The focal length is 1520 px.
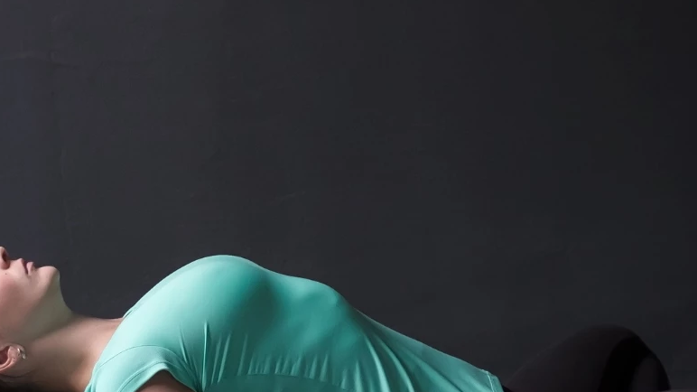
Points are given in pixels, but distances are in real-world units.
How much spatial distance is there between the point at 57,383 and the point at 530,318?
169cm

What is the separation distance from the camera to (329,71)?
4019mm

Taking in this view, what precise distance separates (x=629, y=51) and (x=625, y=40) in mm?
31

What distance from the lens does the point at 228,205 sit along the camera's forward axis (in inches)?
159

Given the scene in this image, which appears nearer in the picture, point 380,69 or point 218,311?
point 218,311

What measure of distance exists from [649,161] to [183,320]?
189 centimetres

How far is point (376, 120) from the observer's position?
4.02 m

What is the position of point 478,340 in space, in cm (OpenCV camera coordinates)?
(34, 38, 404)

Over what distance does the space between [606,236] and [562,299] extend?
0.20 m

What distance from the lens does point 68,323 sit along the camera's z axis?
2663 mm

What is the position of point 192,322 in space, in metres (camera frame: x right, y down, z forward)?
(-0.25, 0.21, 2.48)

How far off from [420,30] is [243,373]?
1.72 meters

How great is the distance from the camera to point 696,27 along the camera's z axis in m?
3.99

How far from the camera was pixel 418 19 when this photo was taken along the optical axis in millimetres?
4008

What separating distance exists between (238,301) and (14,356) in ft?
1.31

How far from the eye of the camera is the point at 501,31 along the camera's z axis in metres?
4.00

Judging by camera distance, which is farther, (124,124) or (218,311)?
(124,124)

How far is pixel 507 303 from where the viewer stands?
403cm

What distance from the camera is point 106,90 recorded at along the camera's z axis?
4029 mm

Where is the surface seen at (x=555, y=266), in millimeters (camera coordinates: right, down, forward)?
(548, 184, 4026)
